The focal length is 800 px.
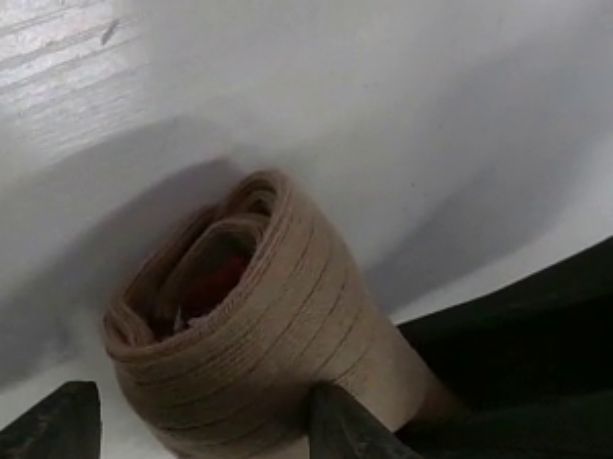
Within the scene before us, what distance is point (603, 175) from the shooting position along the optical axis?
0.25 metres

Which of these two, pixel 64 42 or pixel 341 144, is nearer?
pixel 64 42

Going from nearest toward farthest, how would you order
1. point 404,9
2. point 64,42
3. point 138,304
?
1. point 64,42
2. point 138,304
3. point 404,9

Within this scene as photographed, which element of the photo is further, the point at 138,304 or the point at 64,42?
the point at 138,304

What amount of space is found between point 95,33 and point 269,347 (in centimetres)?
5.9

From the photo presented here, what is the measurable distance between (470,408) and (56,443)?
0.11 meters

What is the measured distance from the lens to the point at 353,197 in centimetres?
18.7

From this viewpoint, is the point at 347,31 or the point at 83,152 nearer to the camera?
the point at 83,152

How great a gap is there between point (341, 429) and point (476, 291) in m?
0.13

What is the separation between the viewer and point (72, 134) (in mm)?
135

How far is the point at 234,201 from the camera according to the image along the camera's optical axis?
0.524ft

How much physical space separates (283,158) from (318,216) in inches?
0.92

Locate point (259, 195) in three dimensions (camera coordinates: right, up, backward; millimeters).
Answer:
(-9, 6, -156)

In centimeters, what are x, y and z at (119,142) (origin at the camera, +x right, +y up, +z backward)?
(-3.3, 1.5, -14.1)

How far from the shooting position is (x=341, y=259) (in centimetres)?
15.0

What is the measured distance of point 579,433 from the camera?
0.14m

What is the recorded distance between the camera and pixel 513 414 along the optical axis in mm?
155

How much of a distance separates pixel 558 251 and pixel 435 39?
10.2cm

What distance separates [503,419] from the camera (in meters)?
0.15

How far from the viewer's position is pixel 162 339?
146 millimetres

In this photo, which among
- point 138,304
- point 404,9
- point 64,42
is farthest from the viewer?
point 404,9

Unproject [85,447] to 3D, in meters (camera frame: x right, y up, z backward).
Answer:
(-0.037, -0.037, -0.130)

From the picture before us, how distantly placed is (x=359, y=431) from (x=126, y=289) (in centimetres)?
5.8
